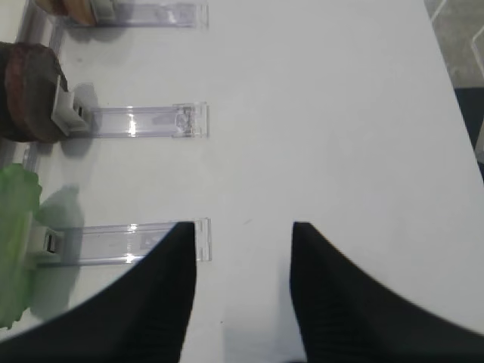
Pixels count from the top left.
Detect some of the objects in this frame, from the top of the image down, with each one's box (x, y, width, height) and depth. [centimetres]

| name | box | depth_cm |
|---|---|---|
| clear plastic rail | [91, 0, 117, 28] | 42.0 |
| dark brown patty | [0, 42, 33, 100] | 31.2 |
| dark brown patty | [5, 43, 62, 100] | 30.7 |
| clear plastic rail | [70, 103, 138, 35] | 38.5 |
| green plastic lettuce | [0, 164, 42, 164] | 28.8 |
| clear plastic rail | [36, 219, 175, 49] | 33.3 |

